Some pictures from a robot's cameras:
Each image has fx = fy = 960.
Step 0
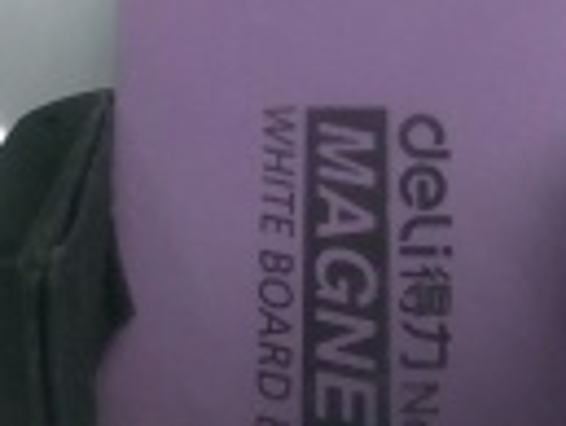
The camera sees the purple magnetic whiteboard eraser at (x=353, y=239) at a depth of 8.8cm.
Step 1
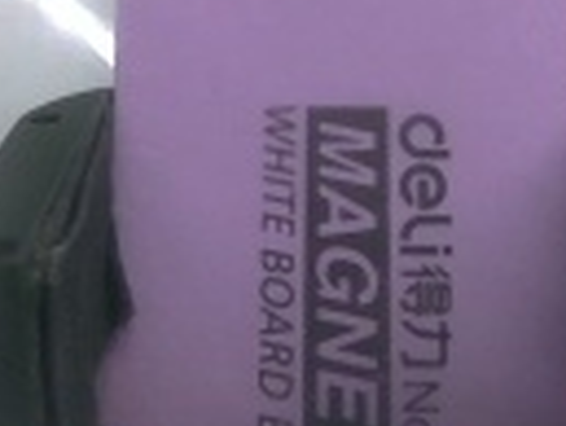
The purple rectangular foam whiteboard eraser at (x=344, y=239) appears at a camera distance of 8.8cm.
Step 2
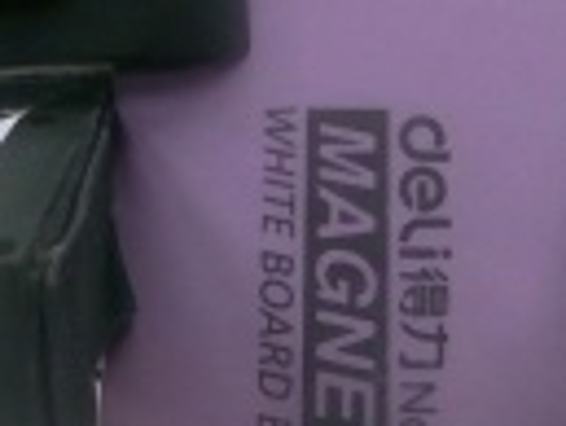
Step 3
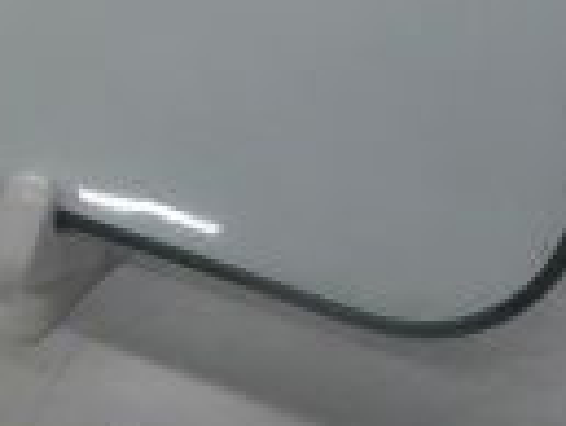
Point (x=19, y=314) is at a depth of 20.5cm.
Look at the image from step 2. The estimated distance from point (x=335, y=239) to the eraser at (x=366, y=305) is 0.7cm.
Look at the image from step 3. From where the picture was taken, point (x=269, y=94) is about 18.0cm away.
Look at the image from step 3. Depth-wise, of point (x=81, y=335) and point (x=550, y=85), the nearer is point (x=550, y=85).
